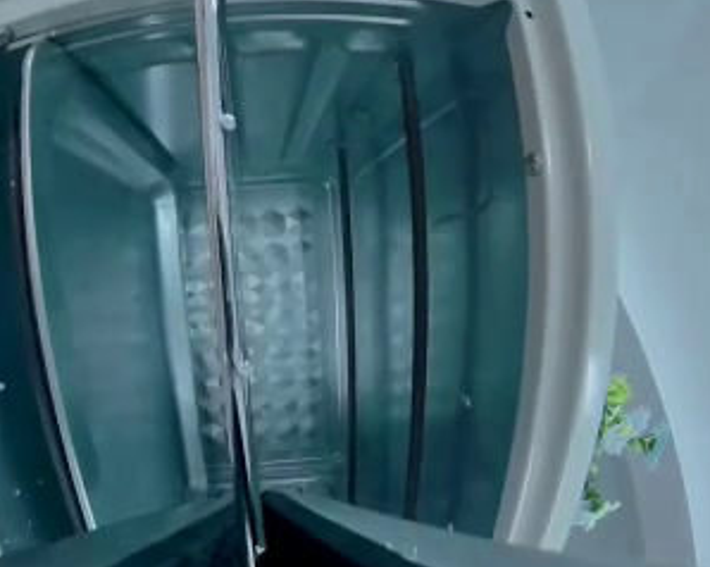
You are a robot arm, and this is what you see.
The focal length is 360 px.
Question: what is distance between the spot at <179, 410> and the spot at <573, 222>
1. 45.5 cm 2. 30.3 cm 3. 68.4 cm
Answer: 2

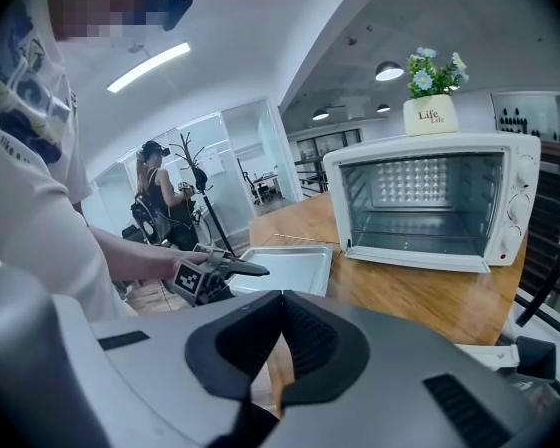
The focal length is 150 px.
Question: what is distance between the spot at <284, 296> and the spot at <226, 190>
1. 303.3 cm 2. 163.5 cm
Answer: 1

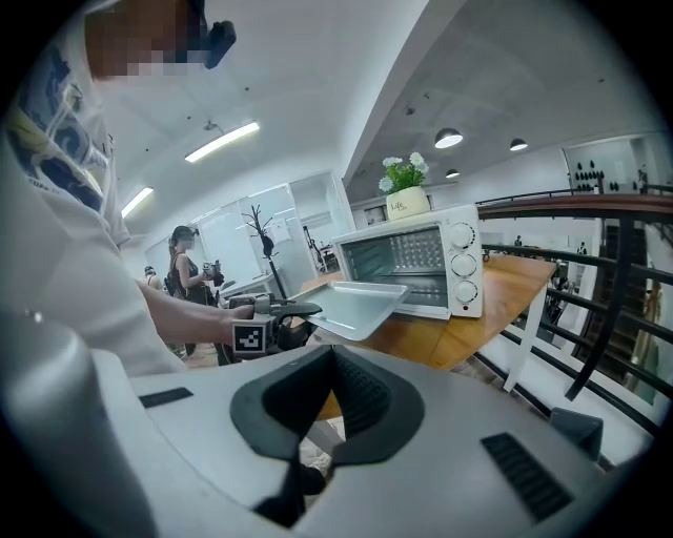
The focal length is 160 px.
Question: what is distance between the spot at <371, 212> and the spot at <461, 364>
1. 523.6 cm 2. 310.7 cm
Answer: 1

